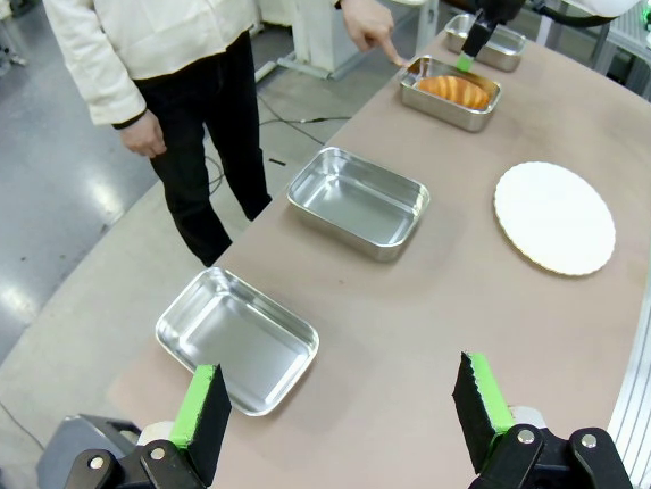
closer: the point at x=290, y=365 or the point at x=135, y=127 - the point at x=290, y=365
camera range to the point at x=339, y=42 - 218.2 cm
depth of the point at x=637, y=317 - 50.6 cm
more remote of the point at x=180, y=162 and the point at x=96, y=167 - the point at x=96, y=167
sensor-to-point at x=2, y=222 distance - 186.1 cm
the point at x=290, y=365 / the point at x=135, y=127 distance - 55.9 cm
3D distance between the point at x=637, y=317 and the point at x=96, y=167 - 237.3 cm
